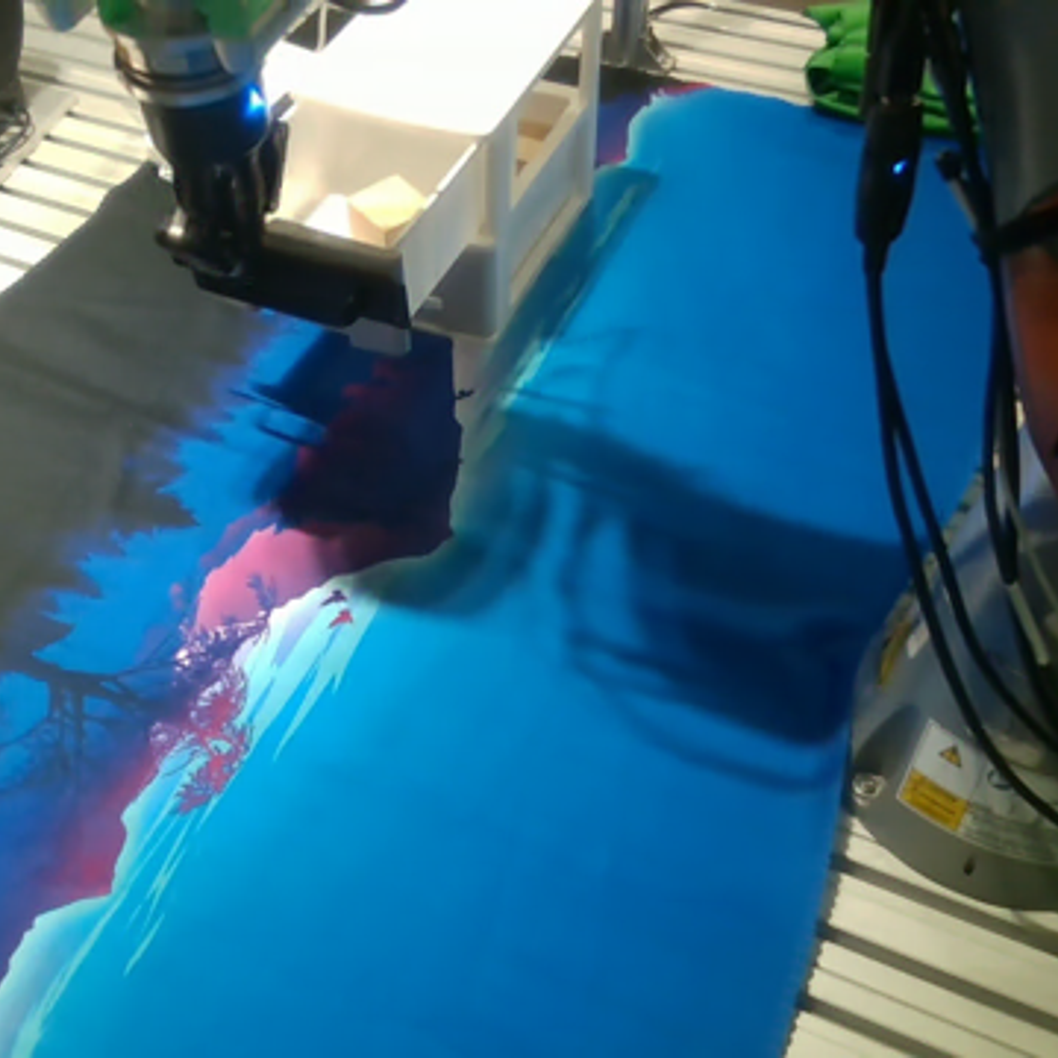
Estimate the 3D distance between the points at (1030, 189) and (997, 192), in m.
0.018
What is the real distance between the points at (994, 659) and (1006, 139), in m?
0.279
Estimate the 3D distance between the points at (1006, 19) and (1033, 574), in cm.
28.7
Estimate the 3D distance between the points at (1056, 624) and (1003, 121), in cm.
26.5
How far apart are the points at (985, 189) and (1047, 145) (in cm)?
4.0
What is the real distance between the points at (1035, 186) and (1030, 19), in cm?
5.8
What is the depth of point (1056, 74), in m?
0.475
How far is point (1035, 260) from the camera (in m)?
0.501
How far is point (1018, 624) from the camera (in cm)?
66.3
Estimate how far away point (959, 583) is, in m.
0.692
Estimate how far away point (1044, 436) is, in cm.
52.1
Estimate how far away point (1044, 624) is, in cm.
65.6
